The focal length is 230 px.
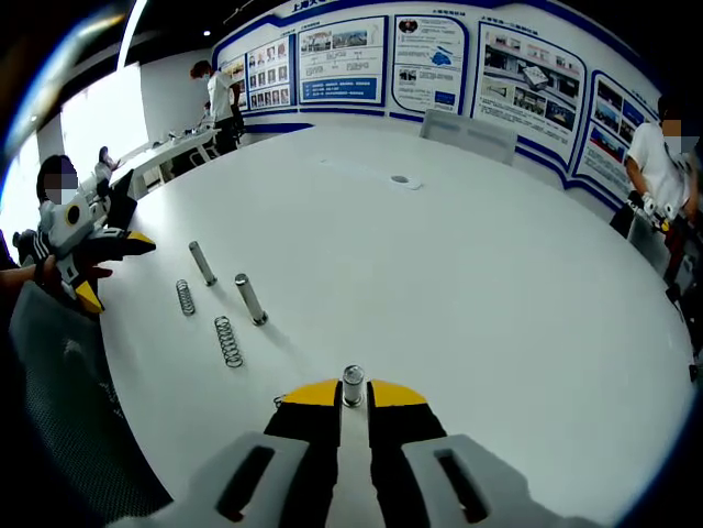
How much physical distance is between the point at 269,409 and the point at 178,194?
59.9 centimetres

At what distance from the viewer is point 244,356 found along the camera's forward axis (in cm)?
18.0

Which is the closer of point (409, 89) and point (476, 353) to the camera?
point (476, 353)

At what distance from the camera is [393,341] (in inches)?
7.80

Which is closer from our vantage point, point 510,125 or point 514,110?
point 514,110

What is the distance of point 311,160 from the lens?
563mm

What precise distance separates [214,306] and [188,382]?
9.0 cm

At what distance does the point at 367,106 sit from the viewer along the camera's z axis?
1.941 metres

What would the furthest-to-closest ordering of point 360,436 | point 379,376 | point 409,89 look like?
point 409,89 → point 379,376 → point 360,436

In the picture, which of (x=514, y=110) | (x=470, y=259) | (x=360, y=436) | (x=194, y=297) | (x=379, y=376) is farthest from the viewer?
(x=514, y=110)

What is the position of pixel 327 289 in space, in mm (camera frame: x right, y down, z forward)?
(-29, 18, 240)

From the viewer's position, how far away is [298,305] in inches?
8.85

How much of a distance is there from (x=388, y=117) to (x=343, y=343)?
237.7cm

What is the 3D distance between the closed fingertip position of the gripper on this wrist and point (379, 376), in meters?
0.056

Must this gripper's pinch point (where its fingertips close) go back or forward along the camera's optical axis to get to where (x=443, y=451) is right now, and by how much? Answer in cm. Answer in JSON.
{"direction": "back", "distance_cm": 7.9}

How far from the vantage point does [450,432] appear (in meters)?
0.136

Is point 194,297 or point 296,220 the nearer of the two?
point 194,297

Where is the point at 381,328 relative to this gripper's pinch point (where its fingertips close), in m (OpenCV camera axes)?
(0.020, -0.010, 0.083)

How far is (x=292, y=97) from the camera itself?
227.9cm

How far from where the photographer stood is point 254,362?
177mm

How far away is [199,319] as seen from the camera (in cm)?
20.3

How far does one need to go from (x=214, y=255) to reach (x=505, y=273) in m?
0.398

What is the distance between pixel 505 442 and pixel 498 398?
4.3 cm

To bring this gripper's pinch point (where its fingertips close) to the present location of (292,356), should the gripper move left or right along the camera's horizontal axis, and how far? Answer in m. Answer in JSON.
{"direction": "left", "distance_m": 0.058}

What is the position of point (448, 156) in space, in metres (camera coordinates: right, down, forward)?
(0.313, -0.388, 0.667)

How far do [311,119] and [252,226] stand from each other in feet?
9.115

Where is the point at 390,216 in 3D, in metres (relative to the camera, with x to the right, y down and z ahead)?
(0.054, -0.087, 0.352)
